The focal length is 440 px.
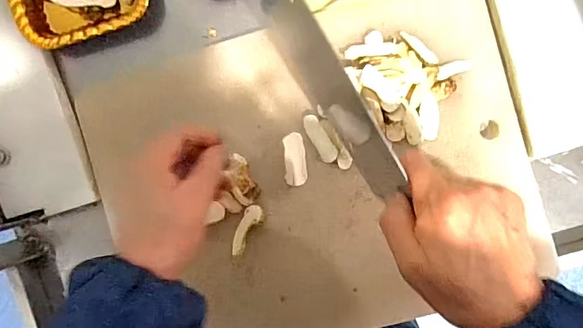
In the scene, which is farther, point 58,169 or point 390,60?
point 58,169

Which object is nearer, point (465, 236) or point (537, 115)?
point (465, 236)

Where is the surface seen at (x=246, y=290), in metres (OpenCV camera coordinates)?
(-0.042, 0.117, 0.394)

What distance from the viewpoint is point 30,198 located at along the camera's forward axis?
0.416m

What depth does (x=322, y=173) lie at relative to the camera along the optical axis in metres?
0.396

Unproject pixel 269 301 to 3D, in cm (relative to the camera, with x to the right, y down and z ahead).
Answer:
(-2.1, 12.6, 39.4)

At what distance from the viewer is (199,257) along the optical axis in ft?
1.275

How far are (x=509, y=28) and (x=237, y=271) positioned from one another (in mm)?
321

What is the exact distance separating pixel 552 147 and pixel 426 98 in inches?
4.84

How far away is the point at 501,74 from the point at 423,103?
0.258 ft

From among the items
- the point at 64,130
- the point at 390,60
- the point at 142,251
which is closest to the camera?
the point at 142,251

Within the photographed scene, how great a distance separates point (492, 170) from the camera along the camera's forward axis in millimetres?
390

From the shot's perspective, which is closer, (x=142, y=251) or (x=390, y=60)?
(x=142, y=251)

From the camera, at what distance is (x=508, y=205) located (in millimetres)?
250

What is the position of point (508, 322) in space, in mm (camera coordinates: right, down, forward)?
(120, 88, 234)

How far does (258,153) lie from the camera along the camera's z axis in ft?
1.325

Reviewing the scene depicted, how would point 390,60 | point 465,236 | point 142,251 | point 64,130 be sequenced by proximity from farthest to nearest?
1. point 64,130
2. point 390,60
3. point 142,251
4. point 465,236

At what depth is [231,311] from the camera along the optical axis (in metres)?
0.390

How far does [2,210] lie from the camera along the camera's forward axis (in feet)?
1.391

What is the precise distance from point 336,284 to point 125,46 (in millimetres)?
304

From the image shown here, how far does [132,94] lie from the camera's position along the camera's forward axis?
0.429m

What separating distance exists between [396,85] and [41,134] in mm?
329

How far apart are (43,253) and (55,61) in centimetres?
18.9
